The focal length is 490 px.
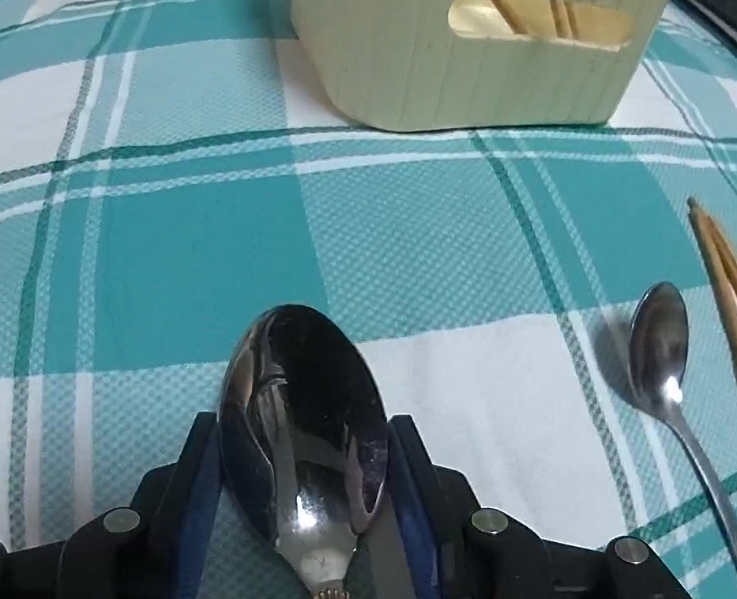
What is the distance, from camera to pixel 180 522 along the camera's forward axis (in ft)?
0.245

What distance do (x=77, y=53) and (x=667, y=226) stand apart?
0.307 meters

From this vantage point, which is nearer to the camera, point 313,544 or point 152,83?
point 313,544

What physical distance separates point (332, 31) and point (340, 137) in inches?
1.71

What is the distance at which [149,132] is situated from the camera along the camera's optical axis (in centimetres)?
17.6

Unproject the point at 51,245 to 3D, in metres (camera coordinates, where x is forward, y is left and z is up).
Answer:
(0.142, 0.109, 0.019)

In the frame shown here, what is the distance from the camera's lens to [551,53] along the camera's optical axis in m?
0.172

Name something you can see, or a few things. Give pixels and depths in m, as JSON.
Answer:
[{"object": "small spoon", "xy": [659, 348], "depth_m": 0.131}, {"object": "large steel spoon", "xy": [306, 383], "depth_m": 0.107}, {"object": "teal plaid tablecloth", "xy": [69, 272], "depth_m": 0.138}, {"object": "cream utensil holder", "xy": [433, 16], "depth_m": 0.148}]

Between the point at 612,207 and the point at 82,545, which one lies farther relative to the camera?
the point at 612,207

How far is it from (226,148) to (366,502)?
0.452 feet

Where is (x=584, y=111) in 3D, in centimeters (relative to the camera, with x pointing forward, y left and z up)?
(20.8, -10.7, 9.0)

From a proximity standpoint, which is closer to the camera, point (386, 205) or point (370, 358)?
point (370, 358)

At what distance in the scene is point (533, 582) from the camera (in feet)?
0.213

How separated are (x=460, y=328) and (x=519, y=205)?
0.062 metres

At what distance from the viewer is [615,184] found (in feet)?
0.645

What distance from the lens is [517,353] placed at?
0.476 feet

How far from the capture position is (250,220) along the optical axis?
15.8cm

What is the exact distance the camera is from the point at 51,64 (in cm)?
20.0
